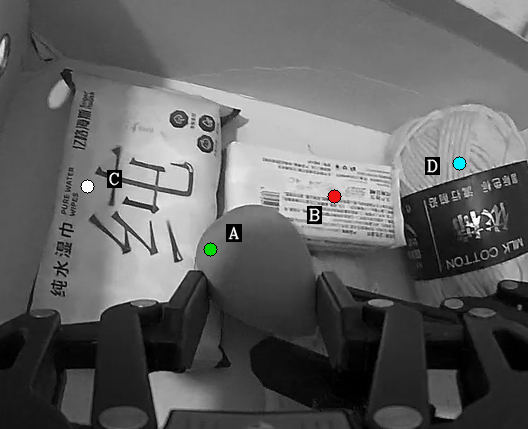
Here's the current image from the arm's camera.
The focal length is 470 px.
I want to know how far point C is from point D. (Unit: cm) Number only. 15.9
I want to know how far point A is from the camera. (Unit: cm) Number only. 15.8
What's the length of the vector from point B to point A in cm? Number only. 7.5
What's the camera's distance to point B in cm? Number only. 21.0
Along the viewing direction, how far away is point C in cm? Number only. 16.9
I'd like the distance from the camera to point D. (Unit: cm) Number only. 20.0
